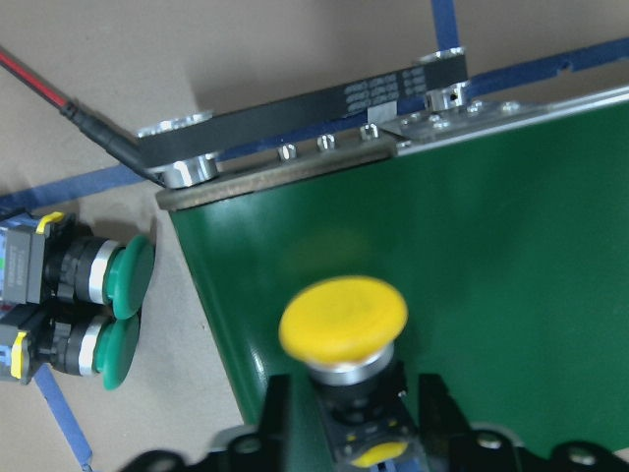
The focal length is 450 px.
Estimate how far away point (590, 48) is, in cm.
21.4
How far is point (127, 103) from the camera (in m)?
0.204
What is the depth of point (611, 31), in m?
0.214
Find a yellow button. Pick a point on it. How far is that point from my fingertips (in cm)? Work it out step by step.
Where the fingertips would meet: at (352, 400), depth: about 16.0 cm
Yellow button: at (344, 319), depth: about 14.6 cm
Forward = object depth - fingertip depth = 14.6 - 16.0 = -1.4 cm
Right of the fingertips: about -0.4 cm
Down from the fingertips: about -3.2 cm
Total distance = sqrt(forward^2 + right^2 + down^2) = sqrt((-1.4)^2 + (-0.4)^2 + (-3.2)^2) = 3.5 cm
